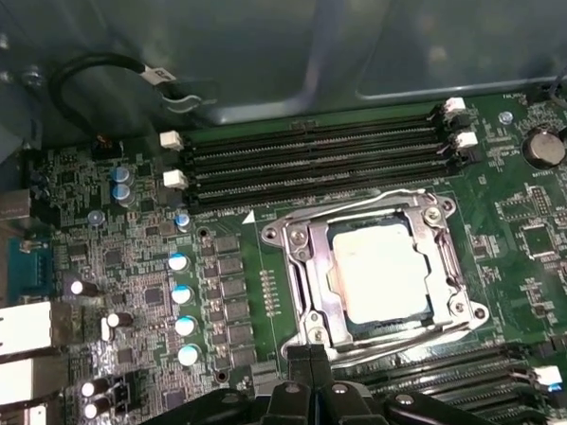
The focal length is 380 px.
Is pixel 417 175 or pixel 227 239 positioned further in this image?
pixel 417 175

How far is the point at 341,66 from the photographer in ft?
0.578

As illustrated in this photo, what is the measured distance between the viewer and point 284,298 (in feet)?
0.581

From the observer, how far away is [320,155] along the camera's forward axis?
198 millimetres

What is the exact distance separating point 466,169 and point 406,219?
50 millimetres

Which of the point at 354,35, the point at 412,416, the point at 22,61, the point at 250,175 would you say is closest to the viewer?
the point at 412,416

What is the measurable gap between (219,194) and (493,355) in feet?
0.498

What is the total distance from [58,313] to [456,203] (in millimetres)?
193

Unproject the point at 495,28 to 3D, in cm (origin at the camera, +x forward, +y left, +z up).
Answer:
(16.8, -9.5, 8.3)

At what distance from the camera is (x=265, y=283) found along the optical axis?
0.584 ft

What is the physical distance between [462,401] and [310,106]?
161 millimetres

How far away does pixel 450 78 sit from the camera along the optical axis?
0.658 ft

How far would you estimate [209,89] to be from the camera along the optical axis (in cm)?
17.7

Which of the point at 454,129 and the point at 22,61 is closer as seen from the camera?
the point at 22,61

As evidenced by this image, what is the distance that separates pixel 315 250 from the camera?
0.179 metres

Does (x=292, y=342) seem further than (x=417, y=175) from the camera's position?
No

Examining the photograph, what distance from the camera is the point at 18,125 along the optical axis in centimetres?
13.9

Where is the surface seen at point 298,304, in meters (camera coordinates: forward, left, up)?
(0.174, -0.007, -0.042)

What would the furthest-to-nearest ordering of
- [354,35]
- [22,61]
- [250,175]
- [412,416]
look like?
1. [250,175]
2. [354,35]
3. [22,61]
4. [412,416]

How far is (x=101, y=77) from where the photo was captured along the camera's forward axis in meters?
0.150

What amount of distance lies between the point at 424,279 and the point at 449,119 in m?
0.085

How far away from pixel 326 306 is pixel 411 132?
0.347 feet

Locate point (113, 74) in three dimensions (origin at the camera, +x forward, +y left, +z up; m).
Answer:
(0.151, 0.068, 0.056)
